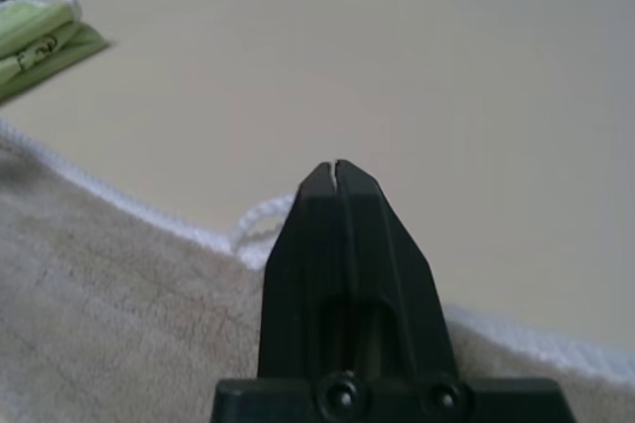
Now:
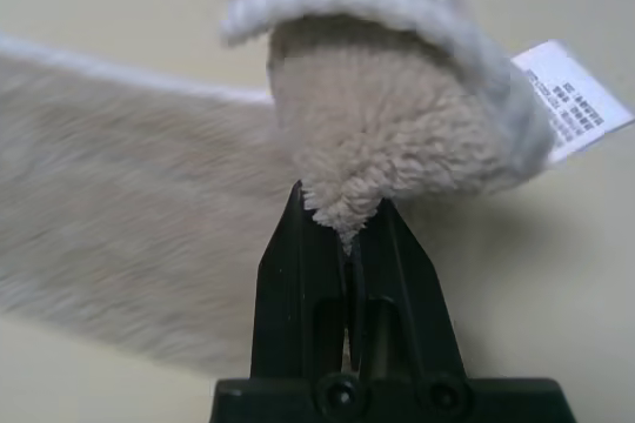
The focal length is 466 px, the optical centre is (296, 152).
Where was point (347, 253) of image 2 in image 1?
on the gripper
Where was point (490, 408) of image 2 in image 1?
on the gripper
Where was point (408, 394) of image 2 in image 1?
on the gripper
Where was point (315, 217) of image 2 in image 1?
on the gripper
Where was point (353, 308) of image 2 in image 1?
on the gripper
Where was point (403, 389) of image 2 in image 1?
on the gripper
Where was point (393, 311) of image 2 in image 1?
on the gripper
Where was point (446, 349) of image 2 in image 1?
on the gripper
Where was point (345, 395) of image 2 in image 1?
on the gripper
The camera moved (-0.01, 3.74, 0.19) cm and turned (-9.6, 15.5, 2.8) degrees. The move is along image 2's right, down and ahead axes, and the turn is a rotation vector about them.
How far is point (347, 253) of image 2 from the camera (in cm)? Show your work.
Match in image 1: it moves with the camera, so can't triangulate
Depth ≈ 9.6 cm
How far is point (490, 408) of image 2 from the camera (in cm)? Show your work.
Match in image 1: it moves with the camera, so can't triangulate
Depth ≈ 6.1 cm
